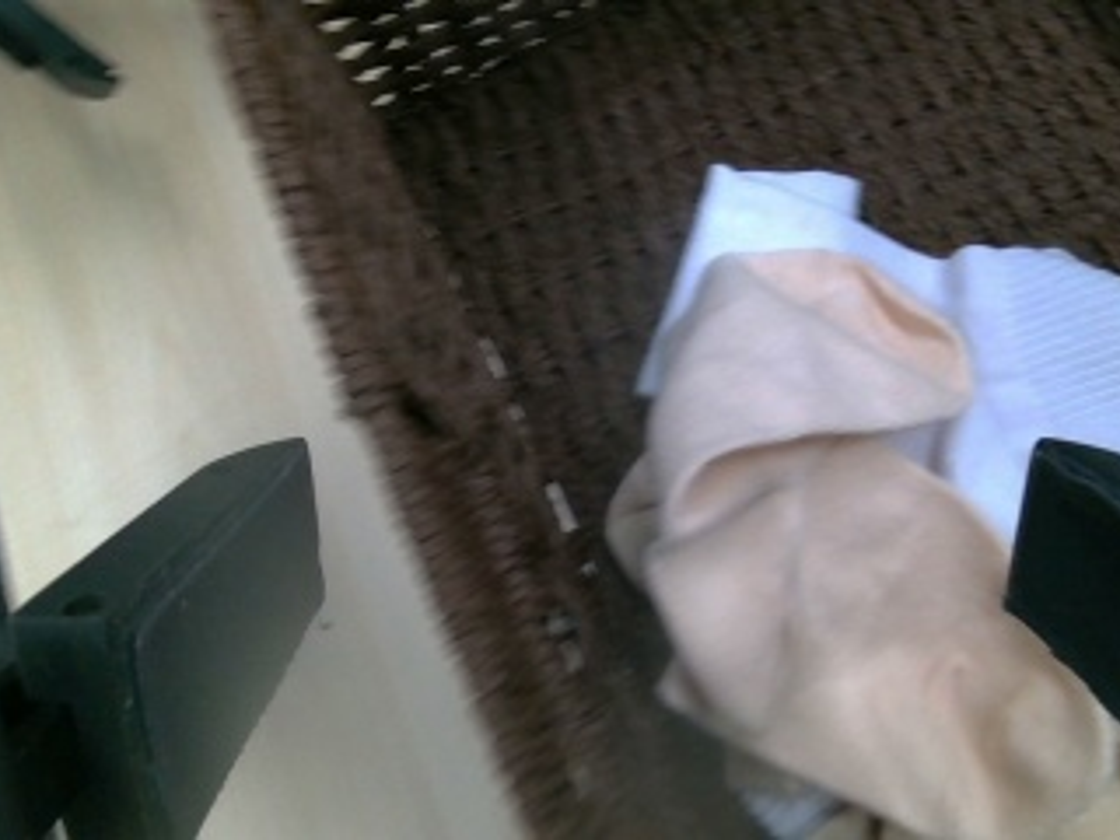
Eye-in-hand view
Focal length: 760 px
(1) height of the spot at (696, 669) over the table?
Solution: 1.8 inches
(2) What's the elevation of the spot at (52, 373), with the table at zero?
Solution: 0.0 inches
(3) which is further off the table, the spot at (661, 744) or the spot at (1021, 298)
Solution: The spot at (1021, 298)
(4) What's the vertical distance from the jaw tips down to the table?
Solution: 4.7 inches
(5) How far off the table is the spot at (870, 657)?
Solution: 1.1 inches
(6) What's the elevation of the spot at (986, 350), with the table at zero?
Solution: 0.8 inches
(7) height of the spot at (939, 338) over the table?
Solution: 1.1 inches
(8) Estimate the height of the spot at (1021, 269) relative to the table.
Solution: 0.9 inches
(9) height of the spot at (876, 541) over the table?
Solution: 1.5 inches
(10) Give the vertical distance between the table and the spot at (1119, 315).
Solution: 1.2 inches
